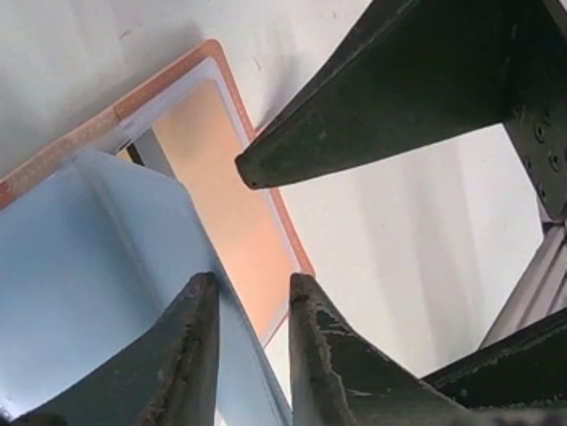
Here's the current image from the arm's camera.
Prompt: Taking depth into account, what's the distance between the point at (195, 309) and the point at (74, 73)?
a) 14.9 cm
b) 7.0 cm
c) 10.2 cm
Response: c

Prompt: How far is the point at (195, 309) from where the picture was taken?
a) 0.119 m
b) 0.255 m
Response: a

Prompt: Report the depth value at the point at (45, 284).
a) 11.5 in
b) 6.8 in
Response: b

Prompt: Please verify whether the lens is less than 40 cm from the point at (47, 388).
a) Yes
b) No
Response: a

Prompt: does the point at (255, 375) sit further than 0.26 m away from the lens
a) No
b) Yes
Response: a

